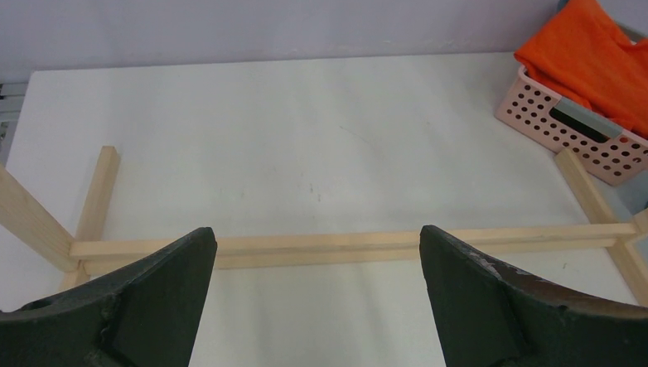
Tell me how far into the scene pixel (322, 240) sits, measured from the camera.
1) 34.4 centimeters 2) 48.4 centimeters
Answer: 1
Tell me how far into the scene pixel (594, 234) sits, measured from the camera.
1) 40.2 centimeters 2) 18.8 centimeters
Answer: 1
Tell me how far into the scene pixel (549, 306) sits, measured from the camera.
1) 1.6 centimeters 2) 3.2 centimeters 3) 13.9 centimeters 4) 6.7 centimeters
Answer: 4
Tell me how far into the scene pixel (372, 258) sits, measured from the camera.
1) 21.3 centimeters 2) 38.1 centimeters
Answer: 2
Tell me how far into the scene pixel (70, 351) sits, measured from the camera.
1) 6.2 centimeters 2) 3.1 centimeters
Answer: 1
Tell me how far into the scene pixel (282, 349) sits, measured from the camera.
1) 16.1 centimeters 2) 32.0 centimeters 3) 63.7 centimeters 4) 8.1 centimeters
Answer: 2
